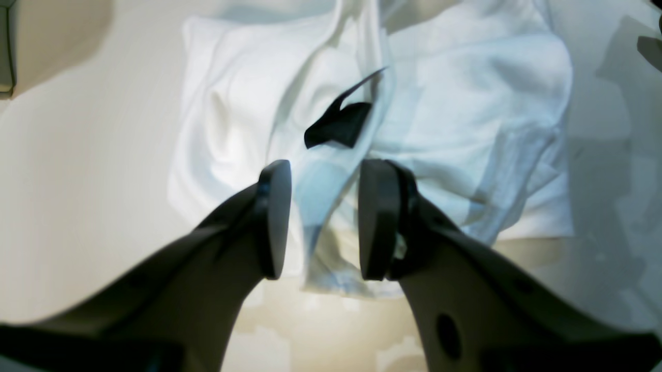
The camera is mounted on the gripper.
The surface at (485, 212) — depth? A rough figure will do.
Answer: roughly 128 mm
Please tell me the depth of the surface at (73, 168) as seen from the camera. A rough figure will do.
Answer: roughly 258 mm
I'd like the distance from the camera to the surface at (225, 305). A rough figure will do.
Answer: roughly 80 mm
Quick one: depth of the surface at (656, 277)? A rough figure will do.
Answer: roughly 186 mm
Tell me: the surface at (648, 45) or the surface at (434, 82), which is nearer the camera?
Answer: the surface at (434, 82)
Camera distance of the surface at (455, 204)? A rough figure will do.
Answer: roughly 138 mm
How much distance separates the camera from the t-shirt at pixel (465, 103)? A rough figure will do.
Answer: roughly 130 mm
